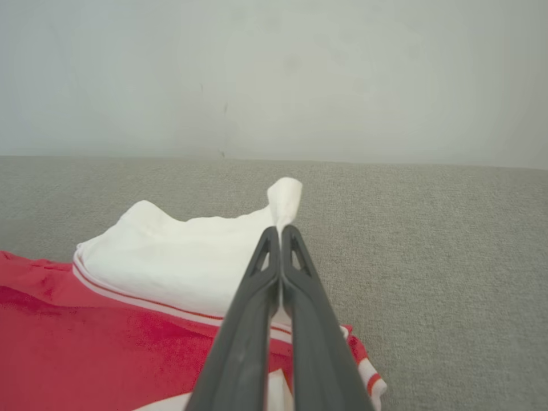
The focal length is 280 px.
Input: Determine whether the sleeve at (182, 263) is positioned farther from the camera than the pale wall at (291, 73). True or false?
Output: false
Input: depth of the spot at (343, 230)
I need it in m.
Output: 0.241 m
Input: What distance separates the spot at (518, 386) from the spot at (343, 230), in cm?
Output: 15.2 cm
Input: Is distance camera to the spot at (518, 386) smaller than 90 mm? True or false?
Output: false
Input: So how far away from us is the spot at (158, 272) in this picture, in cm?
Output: 14.4 cm
